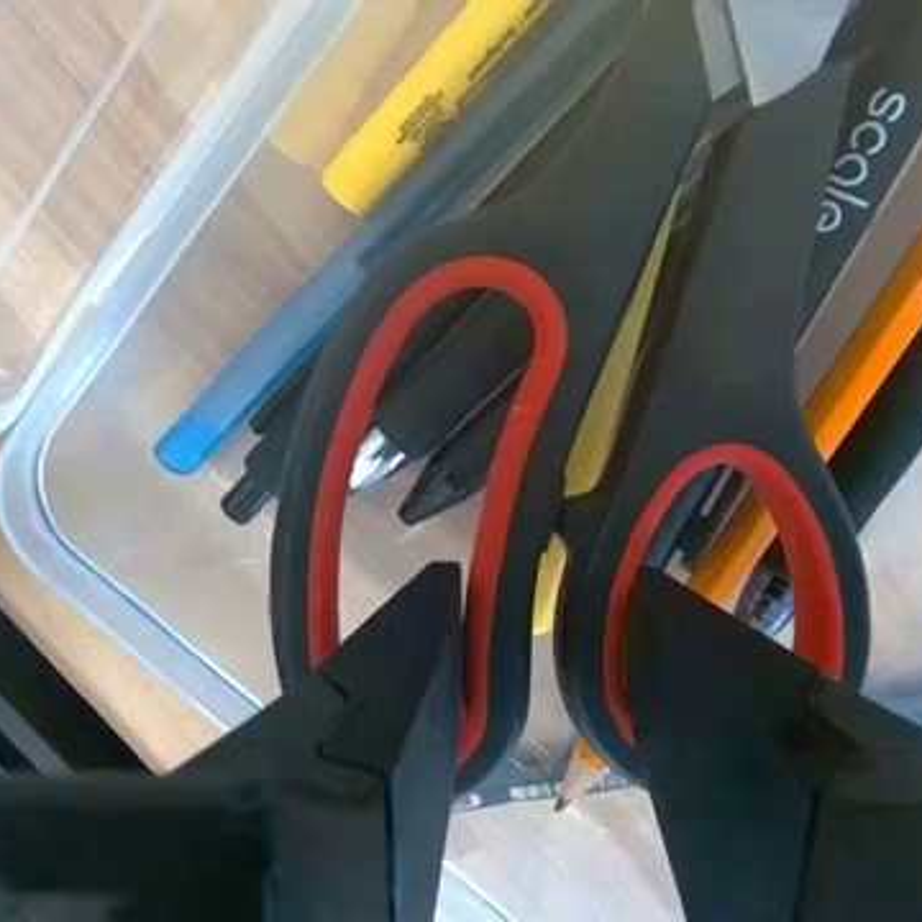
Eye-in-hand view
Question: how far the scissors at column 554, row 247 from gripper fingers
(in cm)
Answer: 4.6

